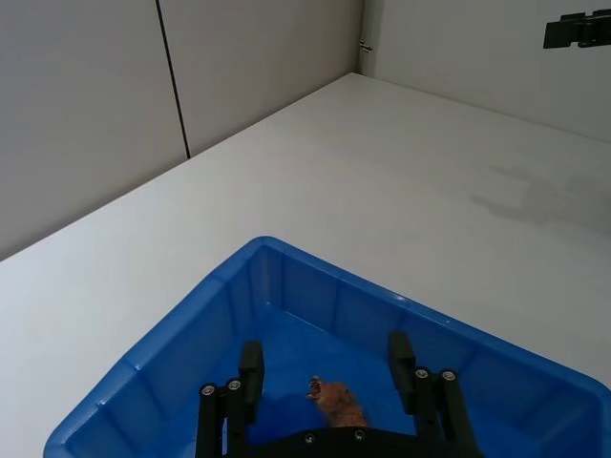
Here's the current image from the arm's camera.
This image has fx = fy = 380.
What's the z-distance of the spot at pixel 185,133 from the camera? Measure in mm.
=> Roughly 483 millimeters.
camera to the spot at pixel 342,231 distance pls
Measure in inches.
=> Roughly 15.6 inches.
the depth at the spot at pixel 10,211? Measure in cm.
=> Roughly 34.6 centimeters.
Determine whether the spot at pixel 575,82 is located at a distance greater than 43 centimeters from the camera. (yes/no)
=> Yes.
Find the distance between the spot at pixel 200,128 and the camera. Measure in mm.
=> Roughly 497 millimeters.
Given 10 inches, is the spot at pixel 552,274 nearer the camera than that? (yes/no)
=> No.
